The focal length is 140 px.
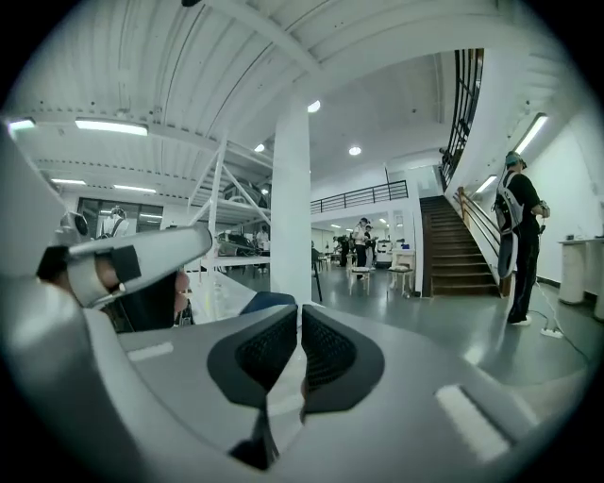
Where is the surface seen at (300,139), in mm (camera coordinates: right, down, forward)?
(-20, -883, 1150)

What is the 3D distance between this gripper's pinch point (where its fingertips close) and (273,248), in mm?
1006

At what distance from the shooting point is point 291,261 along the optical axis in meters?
1.03

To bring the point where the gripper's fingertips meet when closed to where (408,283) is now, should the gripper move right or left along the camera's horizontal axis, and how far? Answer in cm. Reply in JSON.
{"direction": "right", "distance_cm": 201.3}

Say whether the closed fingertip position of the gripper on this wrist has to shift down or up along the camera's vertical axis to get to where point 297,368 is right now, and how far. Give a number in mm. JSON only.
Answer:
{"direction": "down", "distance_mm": 438}

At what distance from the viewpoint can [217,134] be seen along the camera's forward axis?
1.84 m

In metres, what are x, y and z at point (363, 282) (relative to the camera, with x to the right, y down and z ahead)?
(1.363, 1.035, 2.964)

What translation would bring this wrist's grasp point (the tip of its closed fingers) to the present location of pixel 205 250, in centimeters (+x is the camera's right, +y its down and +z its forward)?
(-6.9, -4.2, -0.8)

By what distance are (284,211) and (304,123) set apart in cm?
96.8

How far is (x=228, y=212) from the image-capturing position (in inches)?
47.73

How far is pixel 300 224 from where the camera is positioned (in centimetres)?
109.4

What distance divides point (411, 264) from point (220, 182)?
3.27 m

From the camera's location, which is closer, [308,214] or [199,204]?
[308,214]

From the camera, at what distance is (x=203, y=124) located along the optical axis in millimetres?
1551

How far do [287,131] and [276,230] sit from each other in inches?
35.54

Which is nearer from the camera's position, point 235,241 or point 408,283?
point 235,241

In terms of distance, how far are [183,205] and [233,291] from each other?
4.78m

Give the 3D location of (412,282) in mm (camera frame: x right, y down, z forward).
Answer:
(2021, 851, 2173)

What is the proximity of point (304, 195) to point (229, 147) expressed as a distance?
0.72 m

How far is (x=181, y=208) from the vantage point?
13.582 feet

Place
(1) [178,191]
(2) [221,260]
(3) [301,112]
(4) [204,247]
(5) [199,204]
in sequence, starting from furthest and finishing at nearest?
(1) [178,191] > (5) [199,204] > (3) [301,112] > (2) [221,260] > (4) [204,247]

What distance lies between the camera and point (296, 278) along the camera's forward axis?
1.04 meters

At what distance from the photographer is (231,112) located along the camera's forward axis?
1477mm

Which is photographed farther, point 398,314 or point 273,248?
point 398,314

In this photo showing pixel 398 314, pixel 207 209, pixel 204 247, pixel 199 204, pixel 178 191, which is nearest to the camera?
pixel 204 247

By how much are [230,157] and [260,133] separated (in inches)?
41.47

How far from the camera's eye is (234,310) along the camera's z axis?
967 millimetres
